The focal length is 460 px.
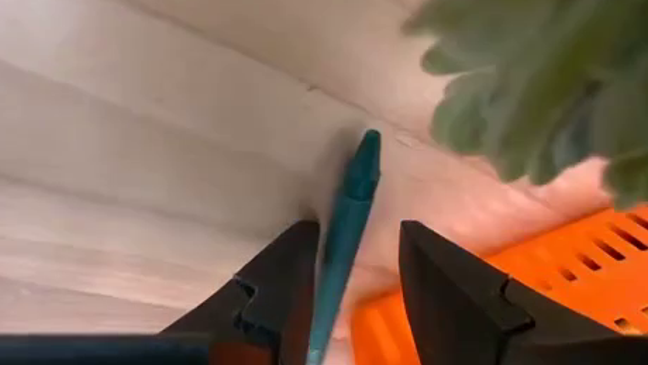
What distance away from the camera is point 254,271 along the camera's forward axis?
78 millimetres

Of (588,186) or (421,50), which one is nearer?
(421,50)

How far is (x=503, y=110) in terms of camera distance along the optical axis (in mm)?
97

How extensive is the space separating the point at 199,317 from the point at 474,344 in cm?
4.0

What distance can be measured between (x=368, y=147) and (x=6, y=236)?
0.073 meters

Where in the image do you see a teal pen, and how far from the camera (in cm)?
(343, 241), 10.7 cm

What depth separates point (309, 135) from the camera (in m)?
0.092

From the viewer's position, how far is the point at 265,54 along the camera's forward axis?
8.0 centimetres

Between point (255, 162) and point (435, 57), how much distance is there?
0.135ft

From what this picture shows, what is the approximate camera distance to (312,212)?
0.340ft

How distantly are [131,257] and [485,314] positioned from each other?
7.1 centimetres

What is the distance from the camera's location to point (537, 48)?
8.7 cm

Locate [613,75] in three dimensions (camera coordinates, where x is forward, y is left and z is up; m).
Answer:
(0.091, -0.058, 0.022)

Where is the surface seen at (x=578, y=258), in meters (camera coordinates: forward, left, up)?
(0.123, -0.068, -0.020)

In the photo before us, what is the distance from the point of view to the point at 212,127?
85mm

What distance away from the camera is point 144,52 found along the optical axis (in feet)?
0.244

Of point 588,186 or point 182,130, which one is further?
point 588,186

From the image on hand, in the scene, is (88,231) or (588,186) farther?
(588,186)
